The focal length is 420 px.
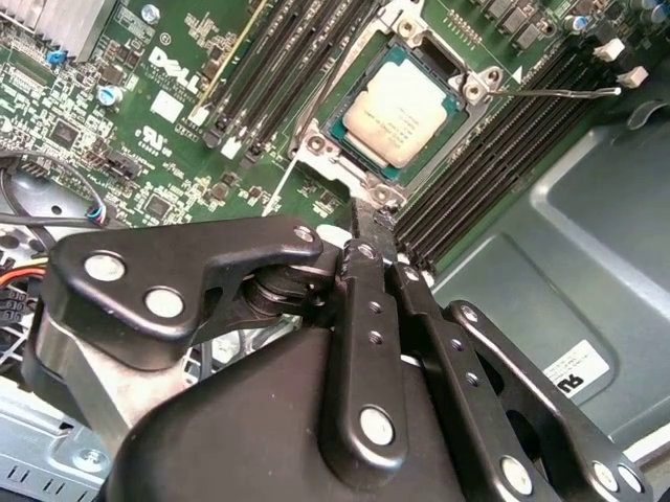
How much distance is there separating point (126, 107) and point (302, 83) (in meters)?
0.09

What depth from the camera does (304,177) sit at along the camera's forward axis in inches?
9.19

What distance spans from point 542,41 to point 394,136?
86 millimetres

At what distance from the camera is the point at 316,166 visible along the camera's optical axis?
0.22m

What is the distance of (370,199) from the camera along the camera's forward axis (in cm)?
23.0

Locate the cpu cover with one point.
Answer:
(314,150)

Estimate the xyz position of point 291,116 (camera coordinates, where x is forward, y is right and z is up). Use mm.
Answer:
(217, -22, 69)

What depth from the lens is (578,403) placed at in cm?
15.2

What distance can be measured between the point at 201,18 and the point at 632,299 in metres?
0.22

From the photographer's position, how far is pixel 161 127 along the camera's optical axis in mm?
217

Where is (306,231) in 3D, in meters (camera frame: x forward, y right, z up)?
(0.117, -0.008, 0.005)

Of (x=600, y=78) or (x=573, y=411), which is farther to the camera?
(x=600, y=78)

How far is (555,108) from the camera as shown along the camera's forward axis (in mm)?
220

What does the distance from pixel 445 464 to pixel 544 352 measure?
0.13 metres

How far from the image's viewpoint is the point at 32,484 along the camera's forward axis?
0.730 ft

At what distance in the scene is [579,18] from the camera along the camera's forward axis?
193mm

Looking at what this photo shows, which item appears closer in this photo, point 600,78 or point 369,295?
point 369,295
